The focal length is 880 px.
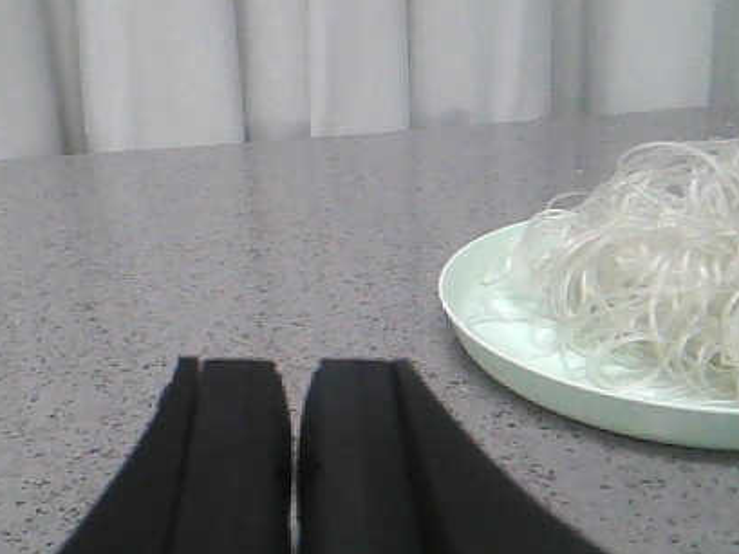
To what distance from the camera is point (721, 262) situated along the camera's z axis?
0.303 m

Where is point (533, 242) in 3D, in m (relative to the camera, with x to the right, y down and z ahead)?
(0.072, -0.016, 0.400)

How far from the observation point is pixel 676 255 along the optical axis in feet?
1.033

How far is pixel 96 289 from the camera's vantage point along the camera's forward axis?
1.434 feet

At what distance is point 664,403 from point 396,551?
0.215 meters

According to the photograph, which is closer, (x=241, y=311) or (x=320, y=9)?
(x=241, y=311)

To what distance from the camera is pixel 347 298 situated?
1.347 ft

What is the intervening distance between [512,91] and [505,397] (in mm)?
443

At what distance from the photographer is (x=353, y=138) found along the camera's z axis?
0.707 m

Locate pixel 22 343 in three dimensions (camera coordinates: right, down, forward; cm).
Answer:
(-15.2, 3.0, 38.2)

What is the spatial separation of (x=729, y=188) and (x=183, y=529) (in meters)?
0.286

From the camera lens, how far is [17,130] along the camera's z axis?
2.277 feet

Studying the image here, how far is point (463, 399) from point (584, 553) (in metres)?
0.248

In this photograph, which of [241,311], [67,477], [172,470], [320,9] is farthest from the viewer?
[320,9]

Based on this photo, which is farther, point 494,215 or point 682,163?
point 494,215

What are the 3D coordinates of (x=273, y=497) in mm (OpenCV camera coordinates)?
(-9, 22, 88)

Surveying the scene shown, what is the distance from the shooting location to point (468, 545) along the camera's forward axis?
0.077 metres

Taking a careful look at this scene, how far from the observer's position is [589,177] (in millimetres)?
568

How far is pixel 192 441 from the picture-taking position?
3.78 inches

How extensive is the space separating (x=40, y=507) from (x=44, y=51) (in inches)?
19.97

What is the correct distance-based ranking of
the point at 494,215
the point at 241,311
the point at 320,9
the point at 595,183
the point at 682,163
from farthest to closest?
the point at 320,9 → the point at 595,183 → the point at 494,215 → the point at 241,311 → the point at 682,163

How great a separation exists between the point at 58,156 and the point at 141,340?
39.1cm

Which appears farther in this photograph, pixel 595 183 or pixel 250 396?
pixel 595 183
